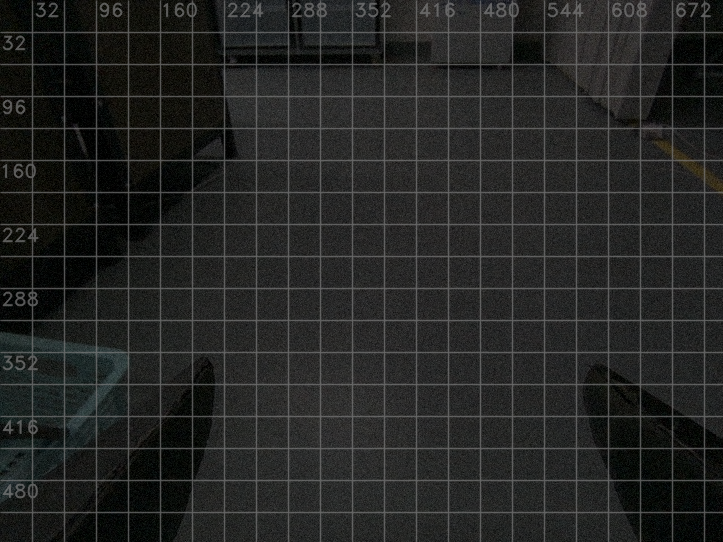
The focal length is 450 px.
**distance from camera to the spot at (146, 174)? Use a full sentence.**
The camera sees the spot at (146, 174) at a depth of 118.8 centimeters.

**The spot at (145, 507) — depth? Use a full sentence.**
The camera sees the spot at (145, 507) at a depth of 7.3 centimeters.

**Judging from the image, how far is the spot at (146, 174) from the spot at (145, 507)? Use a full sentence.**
From the spot at (146, 174) to the spot at (145, 507) it is 127.6 centimeters.

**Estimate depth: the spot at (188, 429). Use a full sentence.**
Measured from the camera, the spot at (188, 429) is 8.5 centimeters away.

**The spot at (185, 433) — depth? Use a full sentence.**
The estimated depth of the spot at (185, 433) from the camera is 8.4 centimeters.

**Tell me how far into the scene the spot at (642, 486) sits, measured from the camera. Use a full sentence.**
From the lens, the spot at (642, 486) is about 8.2 centimeters away.

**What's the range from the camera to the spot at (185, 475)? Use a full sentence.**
The camera is separated from the spot at (185, 475) by 8.5 centimeters.

